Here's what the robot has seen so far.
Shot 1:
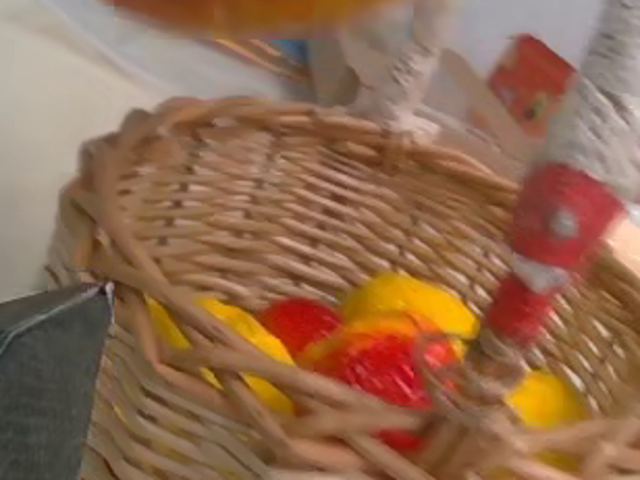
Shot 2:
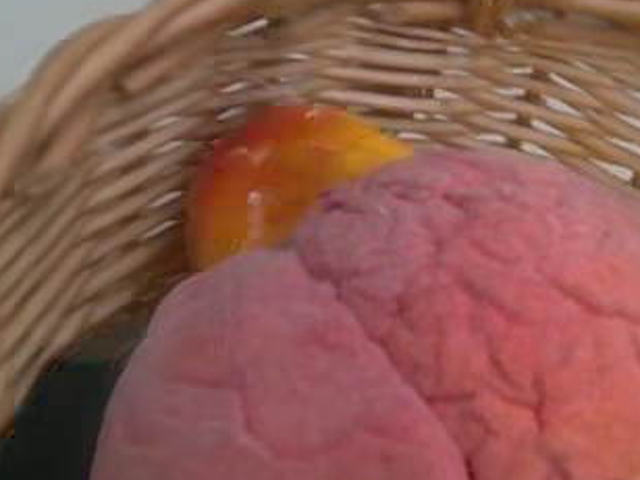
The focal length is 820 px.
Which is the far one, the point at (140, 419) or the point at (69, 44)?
point at (69, 44)

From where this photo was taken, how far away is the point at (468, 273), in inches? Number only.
2.4

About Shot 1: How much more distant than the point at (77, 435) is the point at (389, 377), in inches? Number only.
5.1

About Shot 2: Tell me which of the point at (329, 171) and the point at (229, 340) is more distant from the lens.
point at (329, 171)

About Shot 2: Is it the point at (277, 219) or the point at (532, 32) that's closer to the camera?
point at (277, 219)

